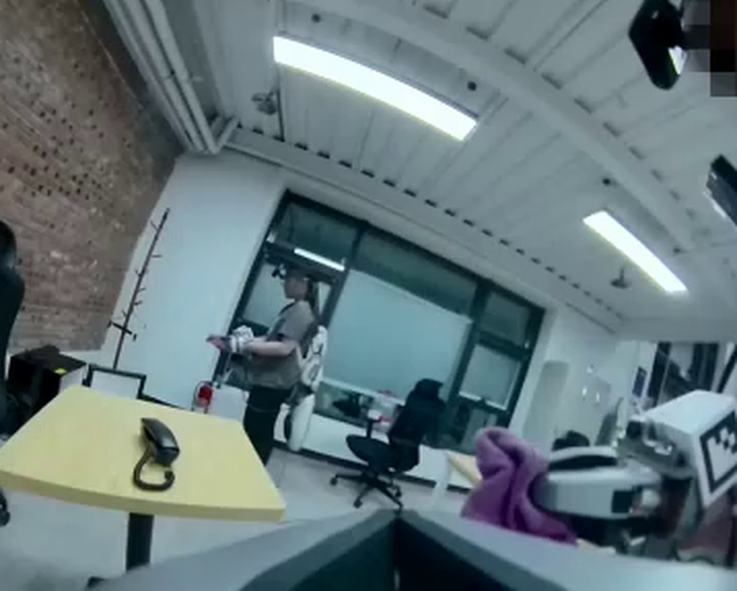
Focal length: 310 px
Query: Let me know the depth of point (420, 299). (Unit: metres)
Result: 3.59 m or so.
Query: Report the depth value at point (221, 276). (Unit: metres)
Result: It's 2.93 m away.
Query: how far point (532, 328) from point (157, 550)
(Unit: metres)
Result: My estimate is 4.34 m.
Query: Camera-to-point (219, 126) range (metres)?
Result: Estimated at 2.90 m.
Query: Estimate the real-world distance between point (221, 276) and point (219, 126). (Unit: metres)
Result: It's about 1.51 m.
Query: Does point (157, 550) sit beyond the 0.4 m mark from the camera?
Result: Yes.
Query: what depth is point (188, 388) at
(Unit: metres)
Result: Estimated at 2.70 m.
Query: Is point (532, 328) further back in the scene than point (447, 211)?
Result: Yes.
